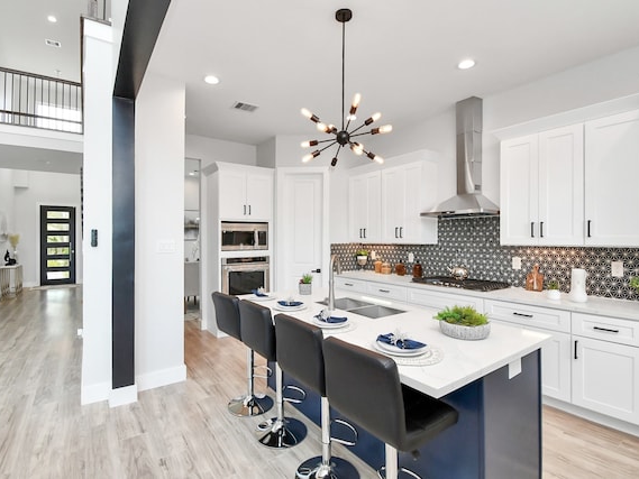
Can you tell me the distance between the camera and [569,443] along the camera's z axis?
2329 millimetres

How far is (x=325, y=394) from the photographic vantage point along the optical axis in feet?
5.50

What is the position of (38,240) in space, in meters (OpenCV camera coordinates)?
(-7.96, 0.03, 9.51)

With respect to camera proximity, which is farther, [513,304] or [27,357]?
[27,357]

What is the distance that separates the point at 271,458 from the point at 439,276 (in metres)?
3.00

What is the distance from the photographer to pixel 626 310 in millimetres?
2485

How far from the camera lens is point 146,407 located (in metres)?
2.75

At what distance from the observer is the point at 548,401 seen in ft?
9.51

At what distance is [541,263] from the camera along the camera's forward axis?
3.41 m

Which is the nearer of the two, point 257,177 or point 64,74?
point 257,177

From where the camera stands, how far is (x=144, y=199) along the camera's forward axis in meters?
3.09

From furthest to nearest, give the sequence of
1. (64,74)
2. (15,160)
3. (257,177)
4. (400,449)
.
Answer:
(64,74)
(15,160)
(257,177)
(400,449)

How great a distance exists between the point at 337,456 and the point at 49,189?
11.2 metres

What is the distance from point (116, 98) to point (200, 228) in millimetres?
2729

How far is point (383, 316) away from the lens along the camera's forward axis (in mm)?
2480

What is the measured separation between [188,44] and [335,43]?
1200 mm

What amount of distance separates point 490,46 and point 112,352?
3.99 meters

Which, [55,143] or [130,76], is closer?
[130,76]

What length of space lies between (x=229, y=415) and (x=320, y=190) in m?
3.34

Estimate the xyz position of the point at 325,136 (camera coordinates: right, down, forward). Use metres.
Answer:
(0.08, -1.55, 5.12)

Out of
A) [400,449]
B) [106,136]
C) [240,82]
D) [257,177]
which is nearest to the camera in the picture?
[400,449]

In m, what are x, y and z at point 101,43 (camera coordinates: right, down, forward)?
(-1.87, -1.68, 2.89)

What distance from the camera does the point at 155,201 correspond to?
10.3ft
